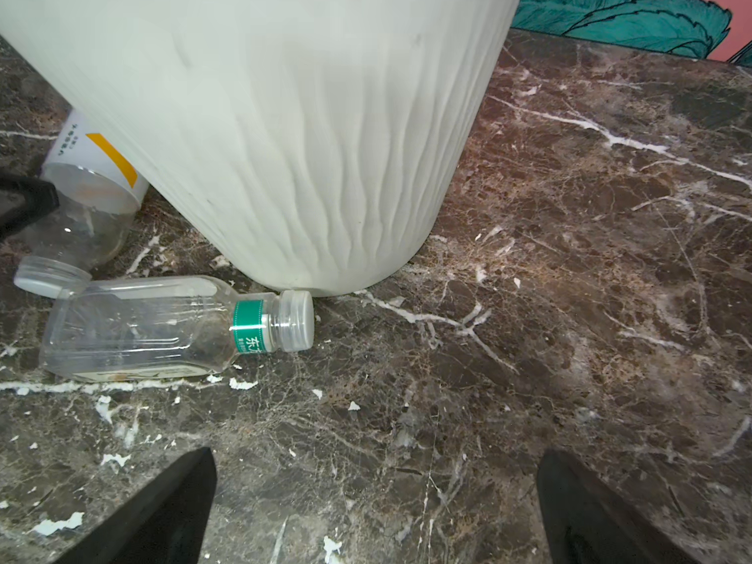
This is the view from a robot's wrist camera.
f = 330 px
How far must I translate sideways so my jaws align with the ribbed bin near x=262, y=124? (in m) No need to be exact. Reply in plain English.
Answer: My estimate is 0.04 m left.
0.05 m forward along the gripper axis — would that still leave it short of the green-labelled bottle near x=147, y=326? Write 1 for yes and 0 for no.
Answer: 1
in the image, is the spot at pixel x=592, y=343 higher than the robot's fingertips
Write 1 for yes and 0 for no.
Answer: 1.
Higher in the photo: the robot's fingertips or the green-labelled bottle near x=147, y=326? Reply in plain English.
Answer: The green-labelled bottle near x=147, y=326 is higher in the photo.
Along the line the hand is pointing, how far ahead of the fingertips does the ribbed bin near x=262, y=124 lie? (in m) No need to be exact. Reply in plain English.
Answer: 0.06 m from the fingertips.
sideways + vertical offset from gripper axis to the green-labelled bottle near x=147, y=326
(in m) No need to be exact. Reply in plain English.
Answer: Move the gripper 0.14 m left and 0.03 m down.
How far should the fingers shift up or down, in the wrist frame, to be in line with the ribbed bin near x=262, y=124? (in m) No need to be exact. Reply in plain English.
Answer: I'd say 0.08 m up.
